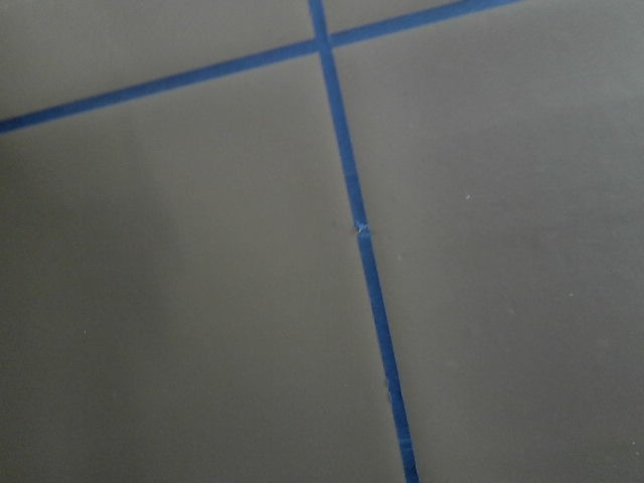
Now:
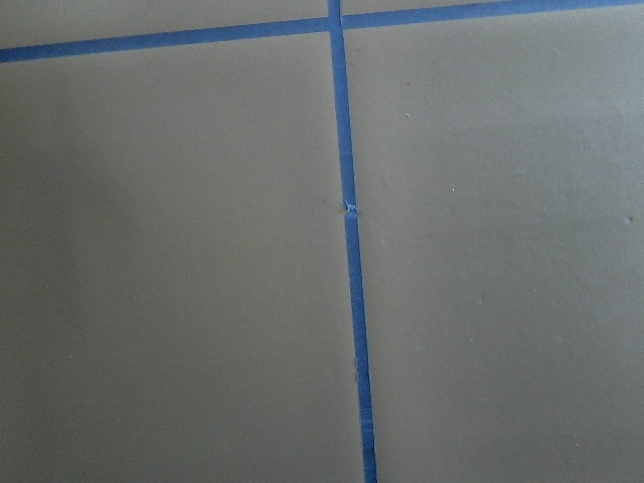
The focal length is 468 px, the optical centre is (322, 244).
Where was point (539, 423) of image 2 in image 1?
[591, 432]
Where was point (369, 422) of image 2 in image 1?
[408, 441]
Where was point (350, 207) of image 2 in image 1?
[362, 227]
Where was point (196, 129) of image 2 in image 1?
[202, 169]
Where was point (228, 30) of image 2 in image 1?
[220, 67]
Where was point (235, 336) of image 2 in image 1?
[265, 366]
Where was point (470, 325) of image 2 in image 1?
[502, 336]
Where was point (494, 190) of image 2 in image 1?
[513, 193]
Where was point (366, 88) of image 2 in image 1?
[364, 104]
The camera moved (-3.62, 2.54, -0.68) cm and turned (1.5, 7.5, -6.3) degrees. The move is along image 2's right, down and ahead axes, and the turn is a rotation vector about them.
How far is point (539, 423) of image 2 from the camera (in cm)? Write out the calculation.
In image 1: (591, 432)
Lens distortion: small
With the camera's turn undone = (591, 432) rotated by (-1.5, -7.5, 6.3) degrees = (496, 458)
Parallax in x = 496 - 539 = -43 px
Pixels from centre = 496 - 322 = 174 px
Depth = (focal length * move right - pixels from centre * move ahead) / parallax = (468 * (-3.62) - 174 * (-0.68)) / (-43) = (-1694.16 - (-118.32)) / (-43) = -1575.84 / (-43) = 36.6 cm
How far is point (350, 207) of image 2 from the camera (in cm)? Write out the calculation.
In image 1: (362, 227)
Lens distortion: small
With the camera's turn undone = (362, 227) rotated by (-1.5, -7.5, 6.3) degrees = (302, 240)
Parallax in x = 302 - 350 = -48 px
Pixels from centre = 302 - 322 = -20 px
Depth = (focal length * move right - pixels from centre * move ahead) / parallax = (468 * (-3.62) - (-20) * (-0.68)) / (-48) = (-1694.16 - 13.6) / (-48) = -1707.76 / (-48) = 35.6 cm
